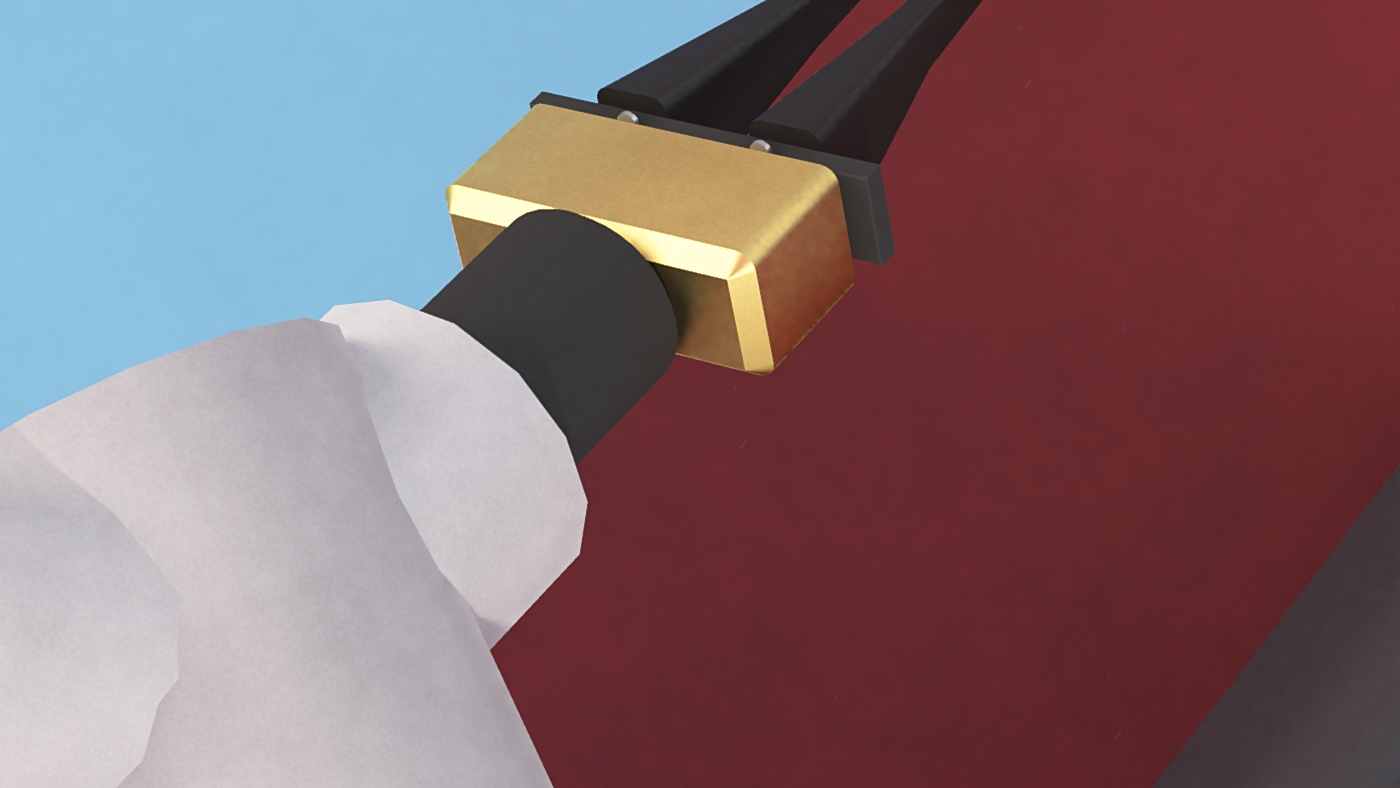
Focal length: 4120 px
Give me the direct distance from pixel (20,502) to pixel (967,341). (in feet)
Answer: The distance from pixel (20,502) to pixel (967,341) is 4.7 ft.
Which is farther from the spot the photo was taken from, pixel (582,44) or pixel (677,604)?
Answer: Measured from the camera, the farther of pixel (582,44) and pixel (677,604) is pixel (677,604).
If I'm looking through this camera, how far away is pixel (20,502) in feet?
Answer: From where the picture was taken, pixel (20,502) is about 2.4 ft away.
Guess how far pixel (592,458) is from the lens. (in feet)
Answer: The depth of pixel (592,458) is 7.0 ft.
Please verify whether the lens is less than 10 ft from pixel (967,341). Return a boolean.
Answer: true
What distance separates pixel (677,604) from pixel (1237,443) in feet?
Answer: Straight-line distance, pixel (677,604) to pixel (1237,443): 1.0 ft.
